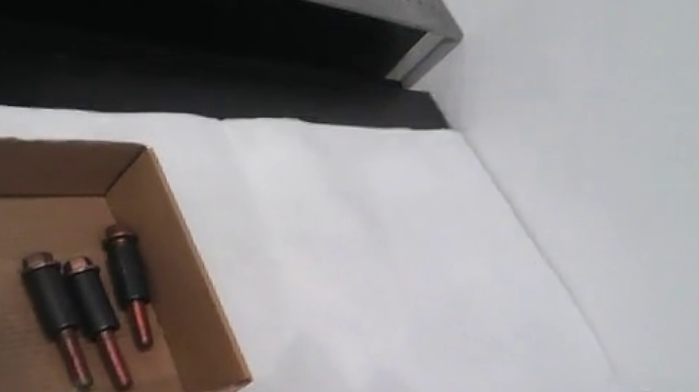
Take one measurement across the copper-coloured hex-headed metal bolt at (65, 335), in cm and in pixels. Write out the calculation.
Actual size ≈ 7.5 cm
Opposite edges: (33, 253), (87, 389)
Size in the image = √((87 - 33)² + (389 - 253)²) = 146 px
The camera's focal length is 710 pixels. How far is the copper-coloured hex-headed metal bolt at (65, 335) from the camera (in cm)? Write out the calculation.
Depth = focal length · actual size / size in the image = 710 · 7.5 / 146 = 36.5 cm
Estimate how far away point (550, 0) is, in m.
0.692
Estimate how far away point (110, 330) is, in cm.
37.5
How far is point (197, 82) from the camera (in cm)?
54.5
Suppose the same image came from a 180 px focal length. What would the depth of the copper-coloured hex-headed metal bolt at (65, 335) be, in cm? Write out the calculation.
Depth = focal length · actual size / size in the image = 180 · 7.5 / 146 = 9.2 cm
